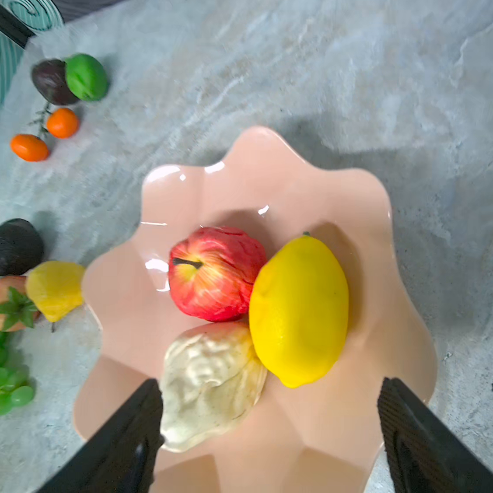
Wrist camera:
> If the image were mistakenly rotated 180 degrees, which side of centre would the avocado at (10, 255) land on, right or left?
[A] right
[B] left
A
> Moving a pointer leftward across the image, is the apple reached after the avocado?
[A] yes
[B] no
B
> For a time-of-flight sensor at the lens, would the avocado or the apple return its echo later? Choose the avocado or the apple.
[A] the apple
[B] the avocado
B
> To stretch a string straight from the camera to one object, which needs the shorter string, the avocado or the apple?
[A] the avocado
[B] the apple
B
